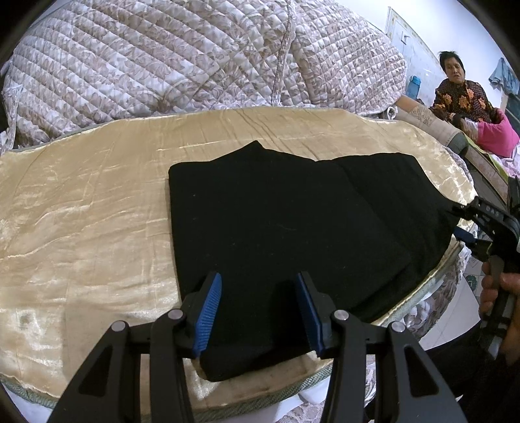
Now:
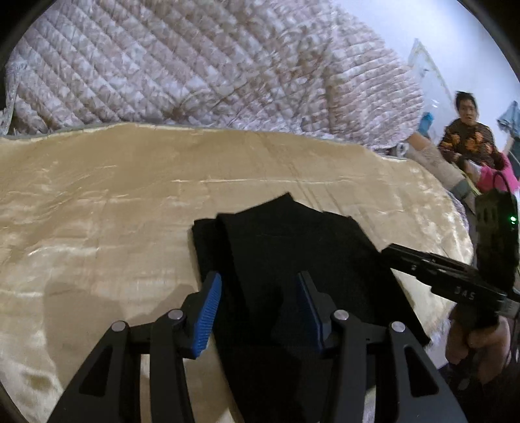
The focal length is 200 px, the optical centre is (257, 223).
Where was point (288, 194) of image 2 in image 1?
[256, 141]
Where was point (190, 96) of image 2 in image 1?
[171, 88]
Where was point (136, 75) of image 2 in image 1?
[122, 79]
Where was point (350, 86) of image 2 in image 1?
[321, 56]
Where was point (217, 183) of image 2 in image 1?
[194, 146]
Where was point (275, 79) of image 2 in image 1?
[246, 61]
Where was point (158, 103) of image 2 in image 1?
[144, 99]
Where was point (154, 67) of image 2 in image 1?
[136, 70]
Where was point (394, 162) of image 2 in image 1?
[382, 123]
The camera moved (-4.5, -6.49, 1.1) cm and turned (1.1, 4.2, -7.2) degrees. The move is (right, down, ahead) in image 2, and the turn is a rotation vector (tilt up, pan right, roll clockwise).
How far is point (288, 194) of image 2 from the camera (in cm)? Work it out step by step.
In image 1: (256, 141)
Lens distortion: small
Without the rotation = (256, 141) rotated by (-1.1, -4.2, 7.2) degrees = (251, 145)
Parallax in y = 145 - 194 = -49 px
Pixels from centre = 145 - 223 = -78 px
Depth = (focal length * move down - pixels from centre * move ahead) / parallax = (200 * (-6.49) - (-78) * 1.1) / (-49) = (-1298 - (-85.8)) / (-49) = -1212.2 / (-49) = 24.7 cm
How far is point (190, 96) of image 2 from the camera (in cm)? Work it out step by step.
In image 1: (171, 88)
Lens distortion: too large to triangulate
Estimated depth: about 32.7 cm
